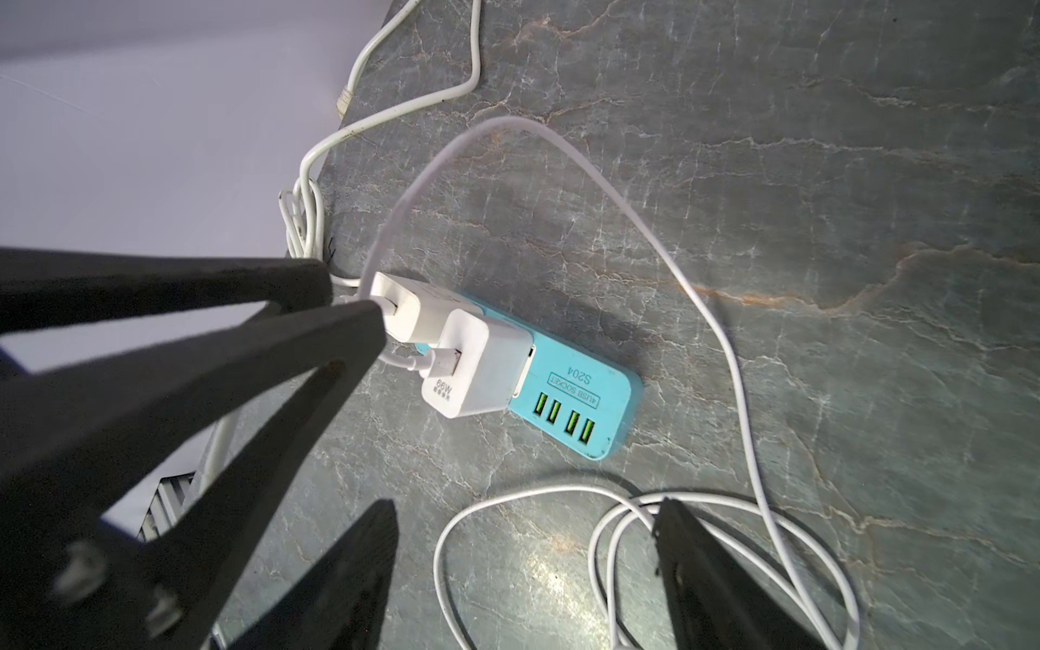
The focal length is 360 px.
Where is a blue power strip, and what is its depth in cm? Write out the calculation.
Location: (579, 396)
Edges: (522, 417), (559, 338)
Apparent size = √((559 − 522)² + (417 − 338)²) = 87 px
True size ≈ 4.8 cm
Depth = focal length × true size / apparent size = 360 × 4.8 / 87 = 19.9 cm
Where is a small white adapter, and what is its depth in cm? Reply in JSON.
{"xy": [493, 346], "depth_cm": 18.7}
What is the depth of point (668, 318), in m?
0.21
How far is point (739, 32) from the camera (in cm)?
21.2
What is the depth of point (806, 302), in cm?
18.2
